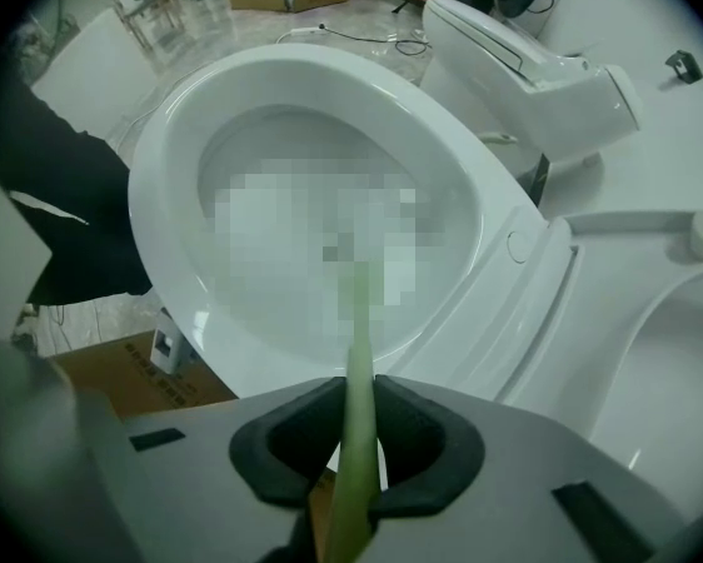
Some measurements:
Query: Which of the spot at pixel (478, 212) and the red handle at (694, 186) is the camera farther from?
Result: not in this picture
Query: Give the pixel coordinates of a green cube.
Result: green cube not visible
Query: How far back from the lens is the handle at (354, 379), in millimetres?
Result: 107
